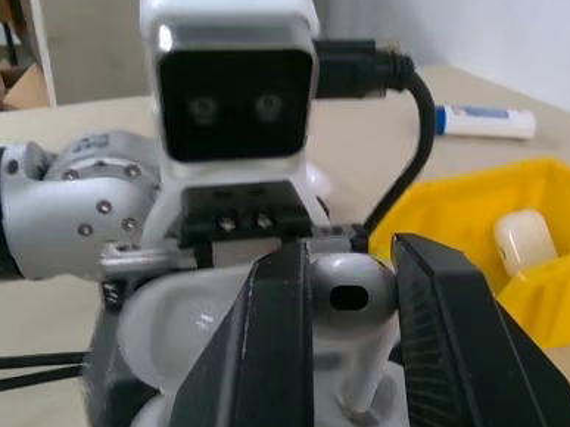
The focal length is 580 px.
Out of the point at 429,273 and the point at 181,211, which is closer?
the point at 429,273

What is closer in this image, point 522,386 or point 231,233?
point 522,386

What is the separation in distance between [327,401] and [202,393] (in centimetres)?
5.6

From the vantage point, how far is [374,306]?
0.313ft

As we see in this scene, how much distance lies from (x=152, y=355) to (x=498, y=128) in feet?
2.161

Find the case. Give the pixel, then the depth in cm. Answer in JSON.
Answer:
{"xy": [176, 334], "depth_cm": 12.8}

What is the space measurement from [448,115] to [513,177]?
275 mm

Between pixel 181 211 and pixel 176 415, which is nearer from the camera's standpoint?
pixel 176 415

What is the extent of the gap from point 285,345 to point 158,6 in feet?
0.363

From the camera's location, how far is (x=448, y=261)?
0.083 m

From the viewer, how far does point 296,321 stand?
70 mm

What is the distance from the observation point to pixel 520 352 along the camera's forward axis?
6.5 cm

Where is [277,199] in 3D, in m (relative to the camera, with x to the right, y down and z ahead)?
(-0.002, -0.004, 0.177)

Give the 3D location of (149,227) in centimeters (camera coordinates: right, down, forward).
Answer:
(-4.4, 0.5, 19.0)

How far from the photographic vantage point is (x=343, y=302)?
97 millimetres

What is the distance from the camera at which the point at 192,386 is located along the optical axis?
6.7 centimetres

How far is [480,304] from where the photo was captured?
7.2cm

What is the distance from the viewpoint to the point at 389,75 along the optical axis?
7.15 inches
